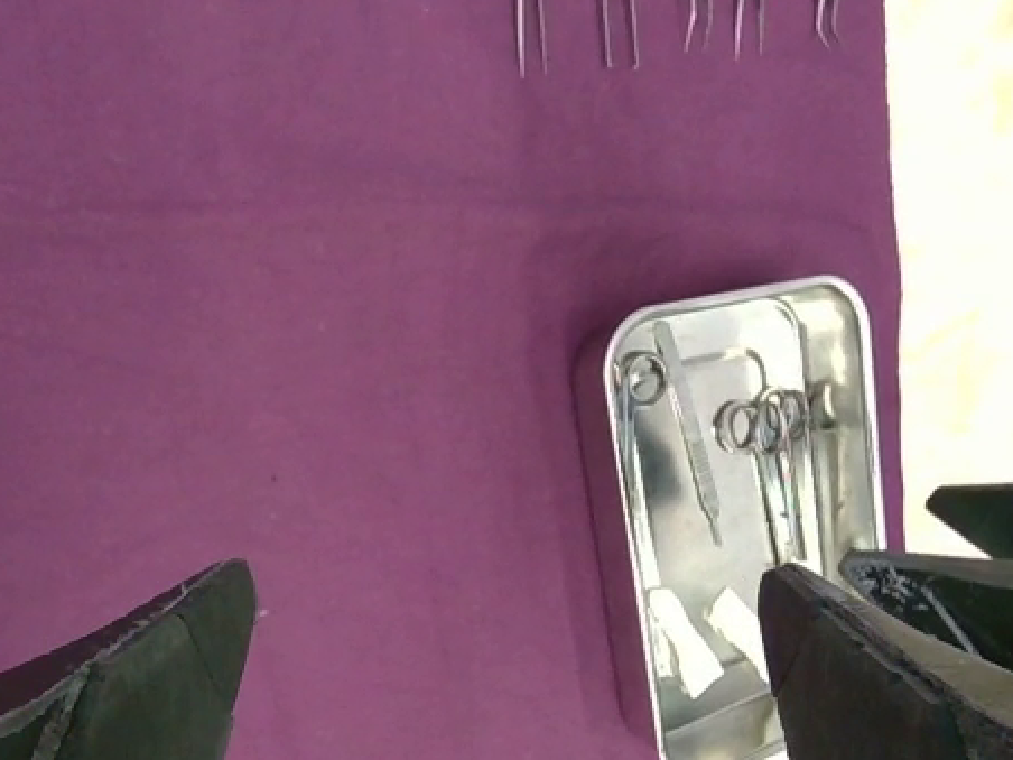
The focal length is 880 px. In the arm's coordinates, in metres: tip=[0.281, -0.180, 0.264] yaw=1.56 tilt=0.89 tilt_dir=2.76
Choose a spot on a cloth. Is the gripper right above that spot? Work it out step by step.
Cloth: at (200, 249)
Going straight down, the gripper lands at: (274, 488)
Gap right in the picture: about -0.029 m
Gap up in the picture: about 0.099 m
Picture right, in the arm's axes = (cos(yaw), sin(yaw)) = (cos(1.56), sin(1.56)) = (0.011, 1.000)
Picture up, in the arm's axes = (-sin(yaw), cos(yaw)) = (-1.000, 0.011)
Move = gap right * picture right + gap up * picture up = -0.029 * (0.011, 1.000) + 0.099 * (-1.000, 0.011) = (-0.099, -0.028) m
Target = tip + move = (0.281, -0.180) + (-0.099, -0.028) = (0.182, -0.208) m
Length of the move = sqrt((-0.099)^2 + (-0.028)^2) = 0.103 m
Lined up (within 0.02 m)? 0.103 >= 0.02, so no
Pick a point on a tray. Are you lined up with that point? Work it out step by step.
Tray: at (657, 384)
Going straight down, the gripper lands at: (274, 488)
Gap right in the picture: about 0.196 m
Gap up in the picture: about 0.047 m
Picture right, in the arm's axes = (cos(yaw), sin(yaw)) = (cos(1.56), sin(1.56)) = (0.011, 1.000)
Picture up, in the arm's axes = (-sin(yaw), cos(yaw)) = (-1.000, 0.011)
Move = gap right * picture right + gap up * picture up = 0.196 * (0.011, 1.000) + 0.047 * (-1.000, 0.011) = (-0.045, 0.197) m
Target = tip + move = (0.281, -0.180) + (-0.045, 0.197) = (0.236, 0.017) m
Length of the move = sqrt((-0.045)^2 + 0.197^2) = 0.202 m
Lined up (within 0.02 m)? 0.202 >= 0.02, so no
